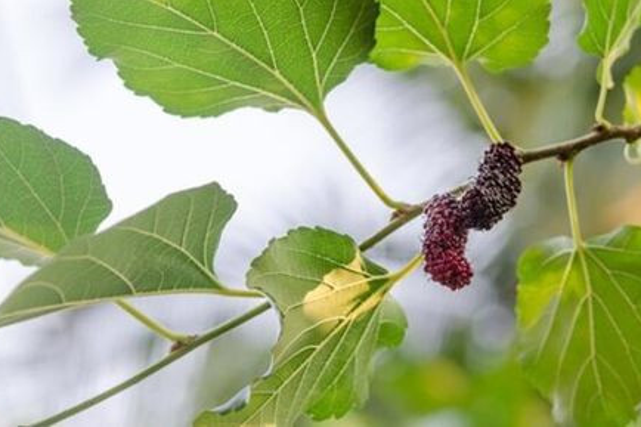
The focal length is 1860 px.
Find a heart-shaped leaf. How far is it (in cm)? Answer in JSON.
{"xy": [226, 24], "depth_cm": 47.8}
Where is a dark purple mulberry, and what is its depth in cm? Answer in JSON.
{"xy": [445, 243], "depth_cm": 47.4}
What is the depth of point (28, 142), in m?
0.466
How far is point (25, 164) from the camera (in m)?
0.467
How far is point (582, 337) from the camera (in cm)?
54.5
